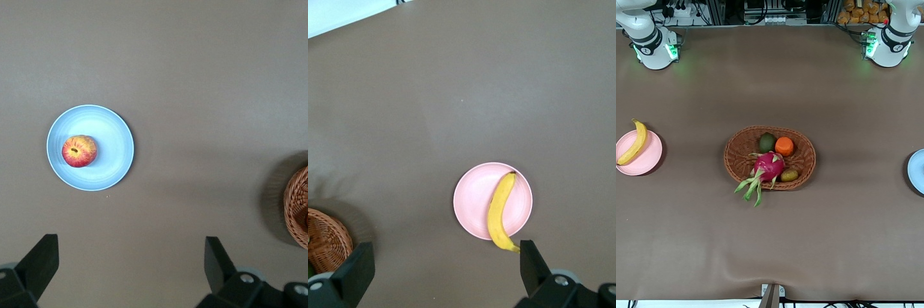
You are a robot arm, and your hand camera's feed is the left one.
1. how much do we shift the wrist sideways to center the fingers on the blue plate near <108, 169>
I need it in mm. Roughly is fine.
83 left
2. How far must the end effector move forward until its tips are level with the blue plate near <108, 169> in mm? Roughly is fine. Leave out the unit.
429
